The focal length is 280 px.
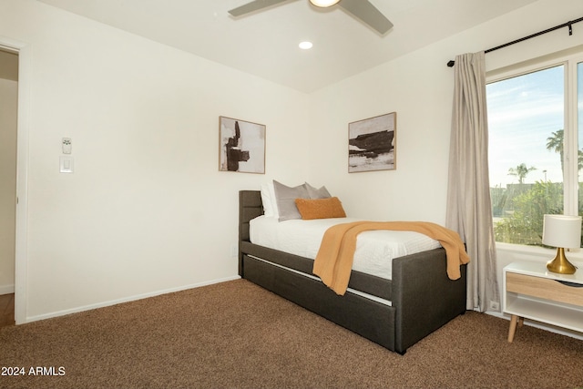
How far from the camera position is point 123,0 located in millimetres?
2270

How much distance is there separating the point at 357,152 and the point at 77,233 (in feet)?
10.0

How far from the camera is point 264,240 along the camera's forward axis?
3.09 meters

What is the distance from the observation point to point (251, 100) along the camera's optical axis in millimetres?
3674

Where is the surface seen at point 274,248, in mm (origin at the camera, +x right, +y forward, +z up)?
(-173, 2916, -551)

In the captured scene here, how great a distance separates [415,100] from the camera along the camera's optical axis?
9.92ft

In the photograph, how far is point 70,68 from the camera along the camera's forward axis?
7.93 feet

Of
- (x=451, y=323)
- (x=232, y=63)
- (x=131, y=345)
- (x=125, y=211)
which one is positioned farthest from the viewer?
(x=232, y=63)

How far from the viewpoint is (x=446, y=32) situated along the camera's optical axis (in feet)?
8.78

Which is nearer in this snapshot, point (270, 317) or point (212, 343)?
point (212, 343)

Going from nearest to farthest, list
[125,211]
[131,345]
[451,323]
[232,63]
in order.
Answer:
[131,345] < [451,323] < [125,211] < [232,63]

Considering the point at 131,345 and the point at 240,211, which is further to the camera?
the point at 240,211

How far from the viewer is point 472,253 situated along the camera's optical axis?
2434 millimetres

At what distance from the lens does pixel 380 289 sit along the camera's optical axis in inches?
74.6

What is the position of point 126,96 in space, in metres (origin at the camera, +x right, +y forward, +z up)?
(-1.56, 2.69, 0.93)

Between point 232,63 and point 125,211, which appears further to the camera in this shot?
point 232,63

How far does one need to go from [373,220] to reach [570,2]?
2.42 meters

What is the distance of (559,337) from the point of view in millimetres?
2055

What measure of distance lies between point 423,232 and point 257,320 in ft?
4.85

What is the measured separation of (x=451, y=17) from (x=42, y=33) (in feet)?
11.2

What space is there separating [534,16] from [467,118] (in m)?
0.86

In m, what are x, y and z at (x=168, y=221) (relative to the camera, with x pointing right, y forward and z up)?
(-1.28, 2.94, -0.28)

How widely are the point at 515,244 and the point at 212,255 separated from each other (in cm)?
298
